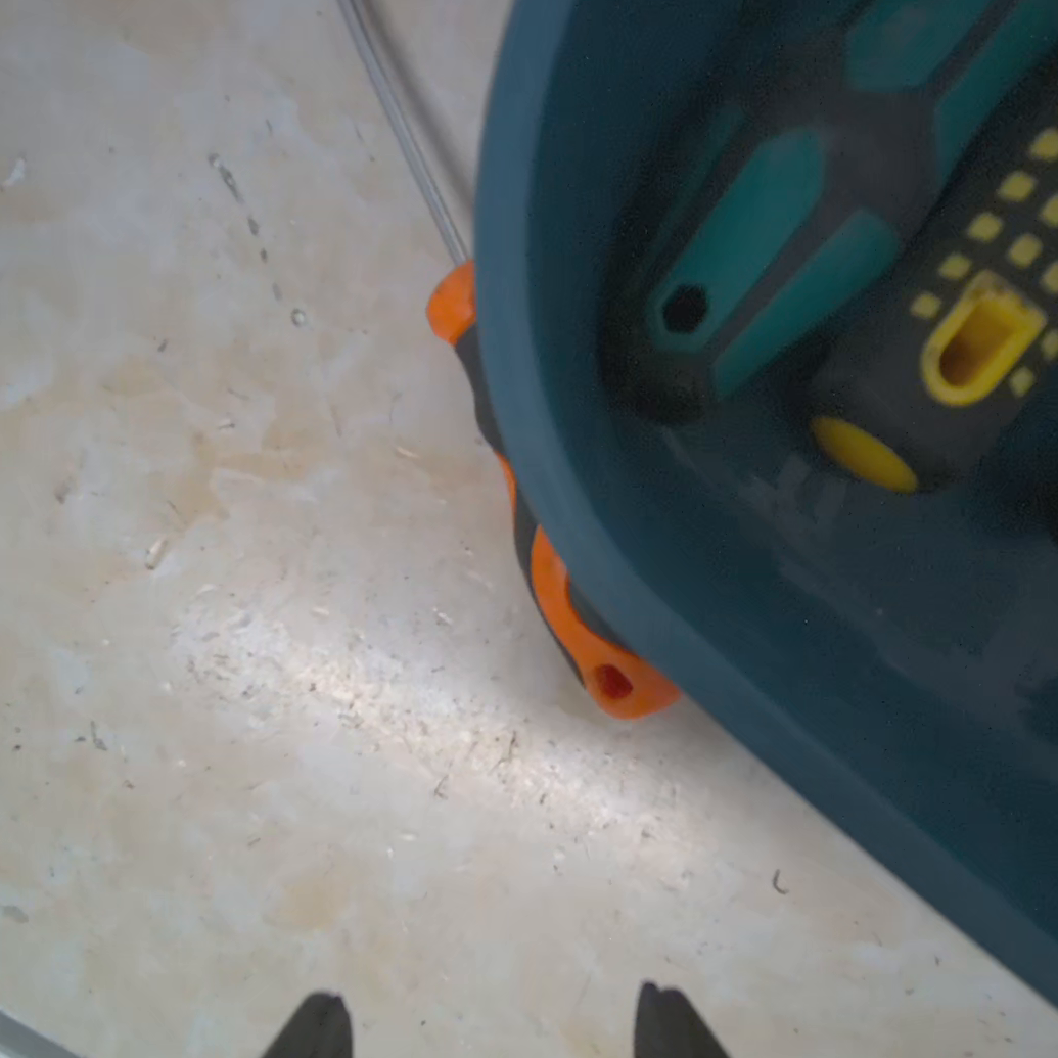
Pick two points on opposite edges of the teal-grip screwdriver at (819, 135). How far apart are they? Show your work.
Actual size ≈ 2.9 cm
Endpoints: (749, 78), (922, 219)
Apparent size = √((922 - 749)² + (219 - 78)²) = 223 px
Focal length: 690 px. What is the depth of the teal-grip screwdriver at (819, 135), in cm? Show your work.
Depth = focal length · actual size / apparent size = 690 · 2.9 / 223 = 9.0 cm
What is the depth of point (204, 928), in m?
0.180
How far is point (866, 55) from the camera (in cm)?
8.6
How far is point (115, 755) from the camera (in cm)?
17.4
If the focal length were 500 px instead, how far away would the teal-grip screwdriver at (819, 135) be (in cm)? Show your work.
Depth = focal length · actual size / apparent size = 500 · 2.9 / 223 = 6.5 cm
